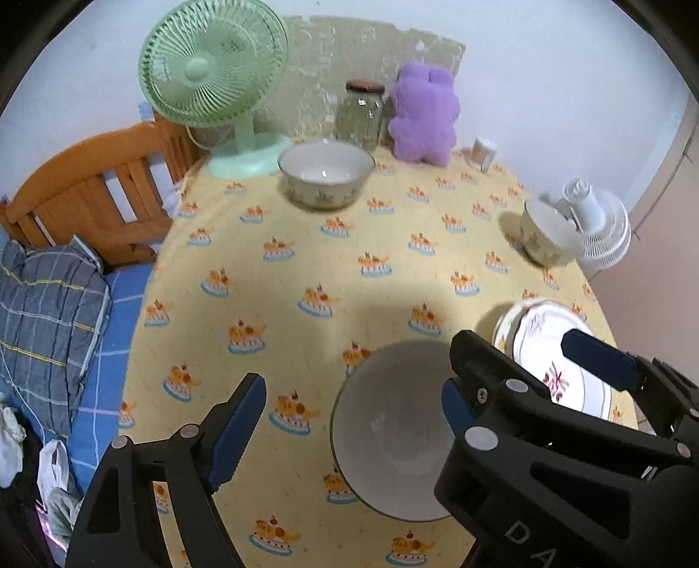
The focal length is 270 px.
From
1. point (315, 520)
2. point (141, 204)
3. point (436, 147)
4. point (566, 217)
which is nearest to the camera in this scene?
point (315, 520)

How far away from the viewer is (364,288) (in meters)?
0.295

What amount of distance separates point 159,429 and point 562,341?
0.328 m

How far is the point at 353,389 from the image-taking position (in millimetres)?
164

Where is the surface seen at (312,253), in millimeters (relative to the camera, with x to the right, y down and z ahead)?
(-48, -62, 314)

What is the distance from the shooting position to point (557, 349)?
250 mm

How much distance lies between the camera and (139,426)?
17.9cm

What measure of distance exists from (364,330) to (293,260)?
11.7 centimetres

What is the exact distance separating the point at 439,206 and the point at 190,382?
0.420m

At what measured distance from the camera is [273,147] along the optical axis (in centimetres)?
41.3

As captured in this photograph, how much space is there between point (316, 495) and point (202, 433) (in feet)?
0.536

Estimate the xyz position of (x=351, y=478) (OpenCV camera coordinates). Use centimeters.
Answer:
(0.0, 10.0, 13.2)

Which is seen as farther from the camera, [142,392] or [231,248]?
[231,248]

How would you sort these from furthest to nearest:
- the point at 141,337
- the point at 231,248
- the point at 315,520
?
the point at 231,248, the point at 141,337, the point at 315,520

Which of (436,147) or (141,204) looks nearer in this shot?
(436,147)

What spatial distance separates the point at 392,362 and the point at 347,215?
24.5 cm

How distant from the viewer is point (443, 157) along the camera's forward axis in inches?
17.83

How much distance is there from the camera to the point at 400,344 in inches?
7.14

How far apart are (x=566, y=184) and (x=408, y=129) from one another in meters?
0.521

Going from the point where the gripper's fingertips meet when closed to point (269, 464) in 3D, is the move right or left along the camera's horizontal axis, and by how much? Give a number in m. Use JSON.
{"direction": "left", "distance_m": 0.070}

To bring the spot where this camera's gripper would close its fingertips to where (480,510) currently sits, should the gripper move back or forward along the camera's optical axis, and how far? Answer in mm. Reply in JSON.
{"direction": "back", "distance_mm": 89}

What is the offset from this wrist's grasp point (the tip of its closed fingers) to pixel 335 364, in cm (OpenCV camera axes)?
(-1.6, 2.0, 11.6)

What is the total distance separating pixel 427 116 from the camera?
1.289ft

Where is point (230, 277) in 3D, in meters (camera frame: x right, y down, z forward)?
(-0.138, -0.031, 0.282)

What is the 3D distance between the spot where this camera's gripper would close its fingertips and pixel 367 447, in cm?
5.9

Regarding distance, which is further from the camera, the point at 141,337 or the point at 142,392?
the point at 141,337

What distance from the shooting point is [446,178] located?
455 millimetres
